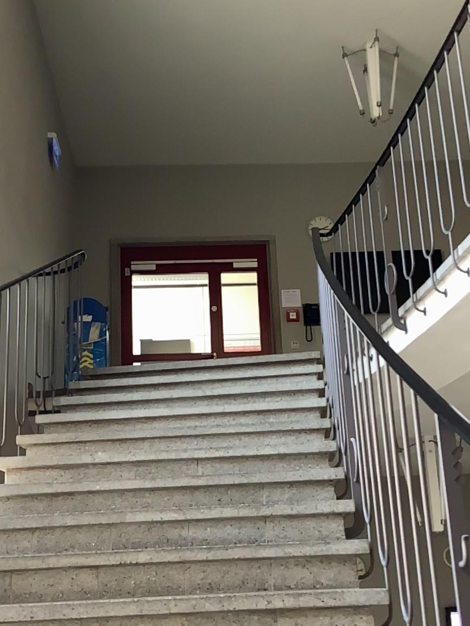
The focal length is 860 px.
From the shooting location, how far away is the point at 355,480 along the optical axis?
11.2 ft

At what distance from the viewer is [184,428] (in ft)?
14.4

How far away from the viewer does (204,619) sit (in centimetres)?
264

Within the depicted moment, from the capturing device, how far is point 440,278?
4.25 metres

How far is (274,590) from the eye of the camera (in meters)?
2.86

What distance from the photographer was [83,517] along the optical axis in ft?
11.6

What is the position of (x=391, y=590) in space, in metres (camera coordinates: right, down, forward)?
(0.49, 0.88, 2.69)

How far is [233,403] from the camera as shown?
4703mm

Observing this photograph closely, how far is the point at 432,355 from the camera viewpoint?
4.78m

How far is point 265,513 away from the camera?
3490 millimetres
